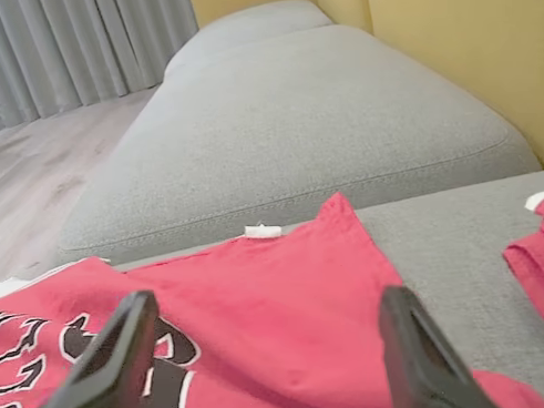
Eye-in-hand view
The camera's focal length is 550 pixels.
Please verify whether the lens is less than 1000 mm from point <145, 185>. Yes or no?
yes

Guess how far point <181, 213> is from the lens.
approx. 596 mm

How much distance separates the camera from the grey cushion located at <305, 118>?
approx. 699 mm

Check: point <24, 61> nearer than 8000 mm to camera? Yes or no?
yes

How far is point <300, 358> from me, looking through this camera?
approx. 226 mm

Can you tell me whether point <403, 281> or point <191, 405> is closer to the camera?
point <191, 405>

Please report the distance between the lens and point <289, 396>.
approx. 205 mm

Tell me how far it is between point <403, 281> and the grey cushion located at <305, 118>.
approx. 429 mm

